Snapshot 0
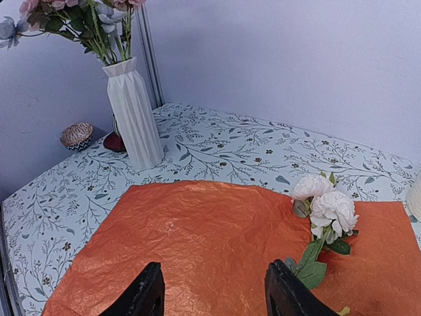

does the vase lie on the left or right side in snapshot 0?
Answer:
Left.
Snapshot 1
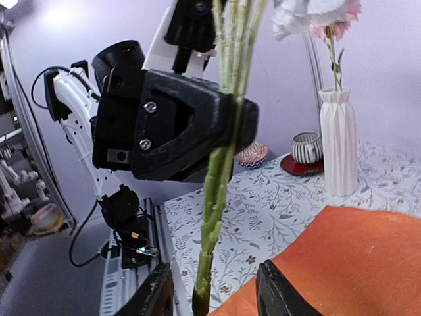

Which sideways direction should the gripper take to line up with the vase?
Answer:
Right.
